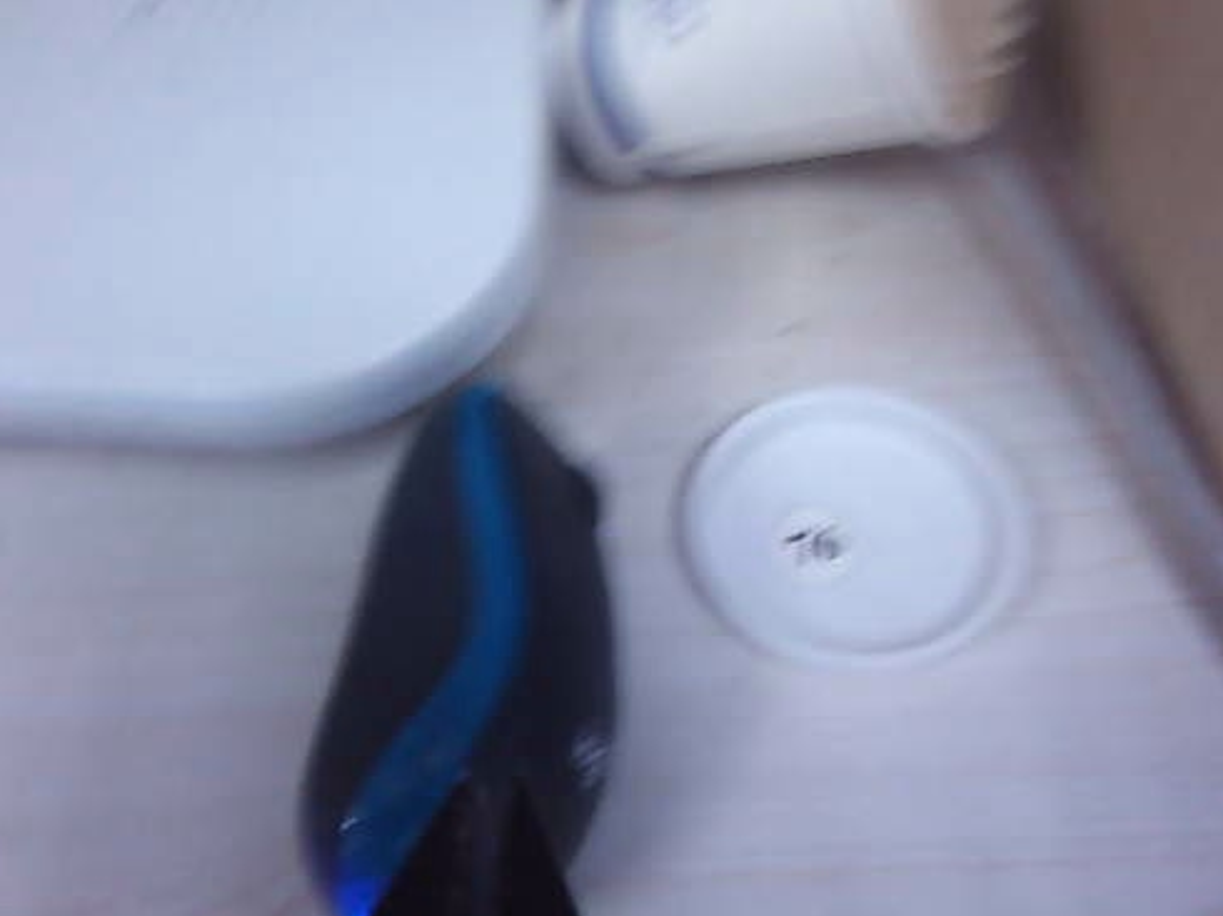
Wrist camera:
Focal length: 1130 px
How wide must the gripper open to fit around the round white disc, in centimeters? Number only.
7.4
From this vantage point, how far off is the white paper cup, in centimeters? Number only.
24.9
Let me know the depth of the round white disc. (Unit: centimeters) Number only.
24.1
